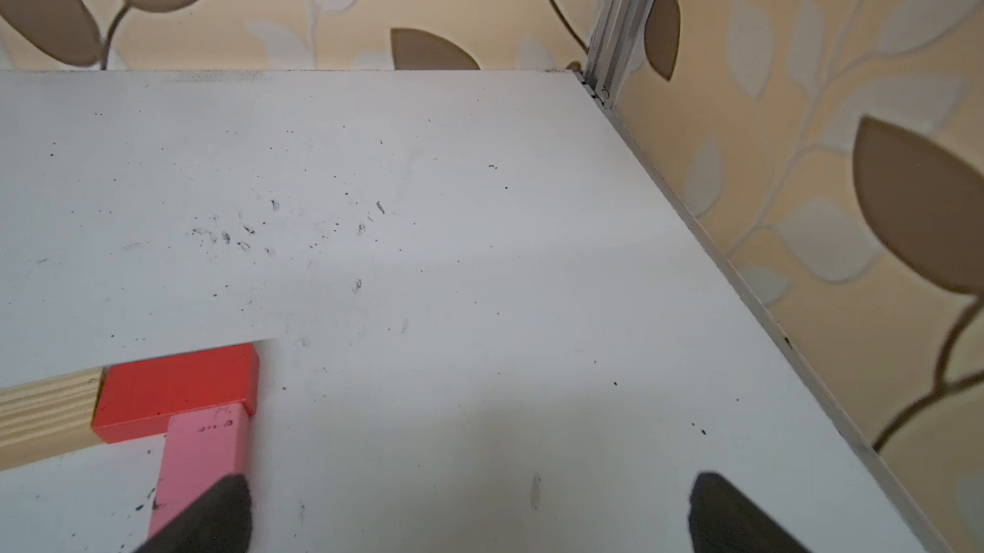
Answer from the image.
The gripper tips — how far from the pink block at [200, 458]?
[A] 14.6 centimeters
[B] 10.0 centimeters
A
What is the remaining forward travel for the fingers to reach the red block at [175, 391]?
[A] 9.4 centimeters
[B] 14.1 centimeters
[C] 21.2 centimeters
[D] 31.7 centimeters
A
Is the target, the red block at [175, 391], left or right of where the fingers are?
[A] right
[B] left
B
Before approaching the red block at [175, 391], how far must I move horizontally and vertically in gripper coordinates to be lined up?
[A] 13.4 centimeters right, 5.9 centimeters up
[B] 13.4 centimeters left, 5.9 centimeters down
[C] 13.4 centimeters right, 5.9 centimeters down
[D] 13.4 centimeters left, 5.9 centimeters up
B
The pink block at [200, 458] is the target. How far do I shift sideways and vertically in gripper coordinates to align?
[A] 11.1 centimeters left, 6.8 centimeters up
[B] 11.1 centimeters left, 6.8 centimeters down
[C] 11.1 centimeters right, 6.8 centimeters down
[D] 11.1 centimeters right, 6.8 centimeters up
B
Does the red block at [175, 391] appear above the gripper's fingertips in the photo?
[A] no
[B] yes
B
